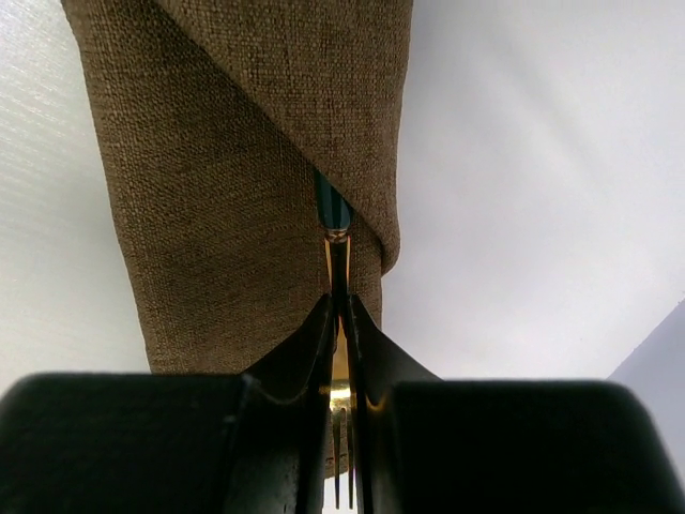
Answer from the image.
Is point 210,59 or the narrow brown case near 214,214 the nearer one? Point 210,59 is closer to the camera.
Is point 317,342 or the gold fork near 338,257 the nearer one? Point 317,342 is closer to the camera.
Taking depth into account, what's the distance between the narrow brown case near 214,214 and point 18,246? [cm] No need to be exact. Straight line: 6 centimetres.
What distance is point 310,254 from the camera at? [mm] About 136 millimetres.
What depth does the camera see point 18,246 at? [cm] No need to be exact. Depth: 12 centimetres.
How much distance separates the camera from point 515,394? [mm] About 33 millimetres from the camera.
